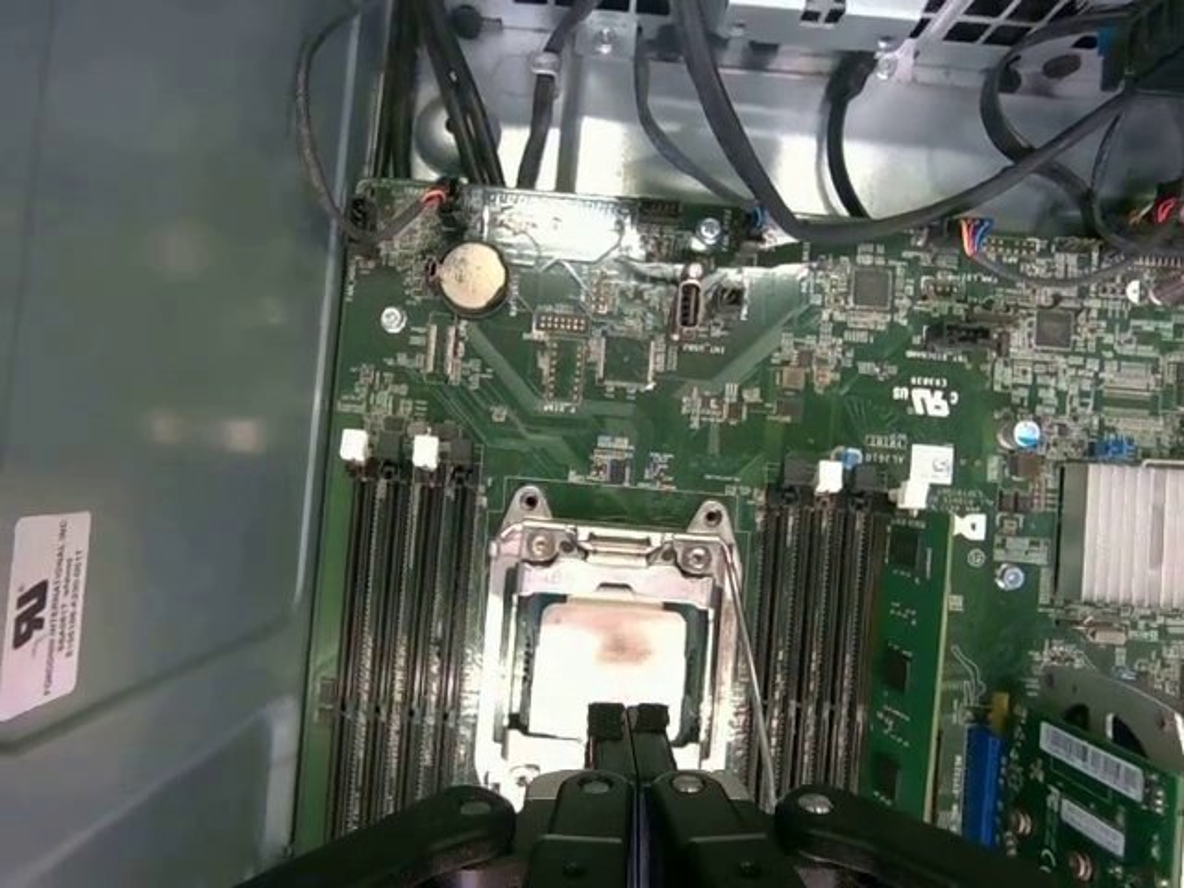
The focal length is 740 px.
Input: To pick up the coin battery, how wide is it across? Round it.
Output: 2 cm.
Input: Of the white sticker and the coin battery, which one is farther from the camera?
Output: The coin battery.
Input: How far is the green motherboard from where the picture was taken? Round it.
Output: 22 cm.
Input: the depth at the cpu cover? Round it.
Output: 22 cm.
